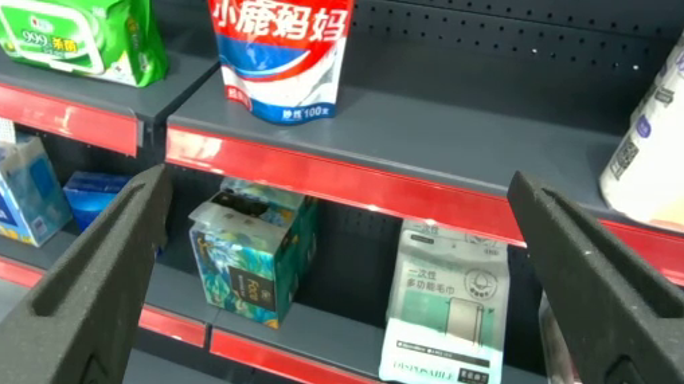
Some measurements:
Need depth of the teal box located at <250, 250> from the camera. 22.3 inches
Need depth of point <585, 54> from the camera. 22.4 inches
Need depth of the white-green pack located at <448, 309> from the camera. 26.1 inches
Need depth of point <370, 259> from the camera. 31.5 inches
Need depth of point <659, 188> from the camera. 14.4 inches
Need depth of point <264, 214> from the camera. 24.1 inches
